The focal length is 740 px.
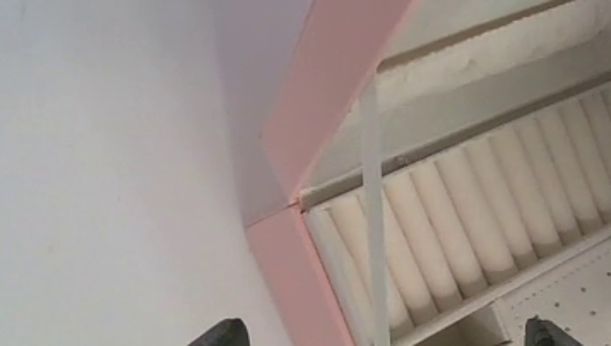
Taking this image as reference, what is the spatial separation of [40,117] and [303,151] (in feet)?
0.465

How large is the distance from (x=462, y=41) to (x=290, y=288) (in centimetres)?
13.0

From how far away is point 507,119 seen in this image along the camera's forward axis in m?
0.309

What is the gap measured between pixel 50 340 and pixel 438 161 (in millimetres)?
179

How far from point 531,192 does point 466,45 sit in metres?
0.095

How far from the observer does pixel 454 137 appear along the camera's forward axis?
300mm

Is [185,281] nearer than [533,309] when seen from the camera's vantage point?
No

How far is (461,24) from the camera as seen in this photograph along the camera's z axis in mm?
242

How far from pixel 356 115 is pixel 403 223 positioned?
0.082 meters

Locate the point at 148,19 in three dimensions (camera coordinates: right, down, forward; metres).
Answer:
(-0.070, -0.069, 0.354)

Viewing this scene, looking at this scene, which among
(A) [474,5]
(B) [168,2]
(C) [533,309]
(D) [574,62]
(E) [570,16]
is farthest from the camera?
(B) [168,2]

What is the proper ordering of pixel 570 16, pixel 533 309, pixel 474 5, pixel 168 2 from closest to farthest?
pixel 474 5, pixel 570 16, pixel 533 309, pixel 168 2

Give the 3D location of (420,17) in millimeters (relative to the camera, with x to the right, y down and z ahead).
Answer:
(34, -44, 215)

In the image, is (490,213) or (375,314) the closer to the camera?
(375,314)

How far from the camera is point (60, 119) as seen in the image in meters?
0.334

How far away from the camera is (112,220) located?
1.091 feet

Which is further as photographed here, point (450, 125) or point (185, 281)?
point (185, 281)

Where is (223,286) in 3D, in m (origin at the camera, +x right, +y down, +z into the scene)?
(-0.037, 0.053, 0.341)

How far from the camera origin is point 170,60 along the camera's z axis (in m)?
0.354

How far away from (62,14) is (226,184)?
10.1 centimetres

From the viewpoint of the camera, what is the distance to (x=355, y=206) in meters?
0.288

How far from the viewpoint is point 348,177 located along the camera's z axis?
0.938 feet

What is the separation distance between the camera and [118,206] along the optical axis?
33.5 cm
